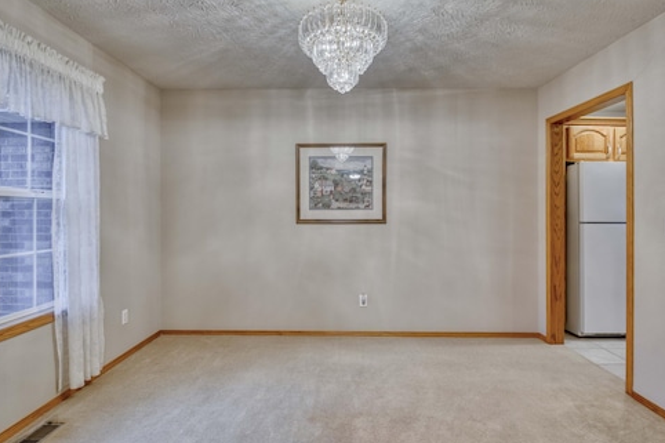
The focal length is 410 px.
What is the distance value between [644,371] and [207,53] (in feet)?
12.4

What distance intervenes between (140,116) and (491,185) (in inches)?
134

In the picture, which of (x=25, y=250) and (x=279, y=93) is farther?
(x=279, y=93)

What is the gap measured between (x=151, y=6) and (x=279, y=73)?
136 cm

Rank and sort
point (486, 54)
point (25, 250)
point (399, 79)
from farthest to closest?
1. point (399, 79)
2. point (486, 54)
3. point (25, 250)

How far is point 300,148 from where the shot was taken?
4.13m

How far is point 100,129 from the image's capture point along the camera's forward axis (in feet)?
9.71

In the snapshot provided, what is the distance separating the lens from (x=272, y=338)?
4075 millimetres

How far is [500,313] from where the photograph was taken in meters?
4.12

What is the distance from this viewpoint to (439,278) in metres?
4.12

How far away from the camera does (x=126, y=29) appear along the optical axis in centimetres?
275

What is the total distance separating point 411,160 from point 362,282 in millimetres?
1311

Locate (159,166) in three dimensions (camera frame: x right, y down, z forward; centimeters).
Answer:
(-173, -56, 413)

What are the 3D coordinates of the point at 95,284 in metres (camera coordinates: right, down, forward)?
(-1.68, 0.45, 2.94)

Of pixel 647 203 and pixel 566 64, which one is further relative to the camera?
pixel 566 64

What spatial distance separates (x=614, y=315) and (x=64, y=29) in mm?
5186

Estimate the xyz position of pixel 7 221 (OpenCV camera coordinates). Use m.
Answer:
(-1.88, 0.00, 2.40)

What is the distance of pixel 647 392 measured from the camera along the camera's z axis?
2.66 metres

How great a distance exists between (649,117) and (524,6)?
1109 mm

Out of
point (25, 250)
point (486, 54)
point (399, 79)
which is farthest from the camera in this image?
point (399, 79)

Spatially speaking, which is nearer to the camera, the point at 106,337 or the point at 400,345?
the point at 106,337

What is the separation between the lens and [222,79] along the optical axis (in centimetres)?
379

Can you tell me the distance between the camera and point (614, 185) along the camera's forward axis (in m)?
4.04
